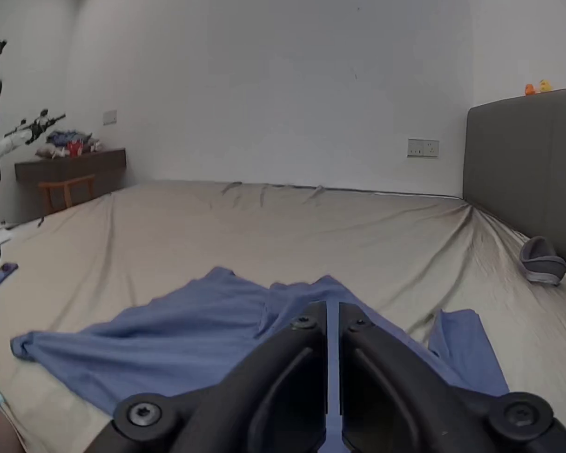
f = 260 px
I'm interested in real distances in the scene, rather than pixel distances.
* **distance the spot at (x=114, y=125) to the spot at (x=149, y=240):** 59.6 in
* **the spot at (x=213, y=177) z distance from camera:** 63.1 in
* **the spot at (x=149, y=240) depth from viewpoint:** 30.3 in
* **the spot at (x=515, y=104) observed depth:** 24.6 in
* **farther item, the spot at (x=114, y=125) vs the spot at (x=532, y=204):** The spot at (x=114, y=125)
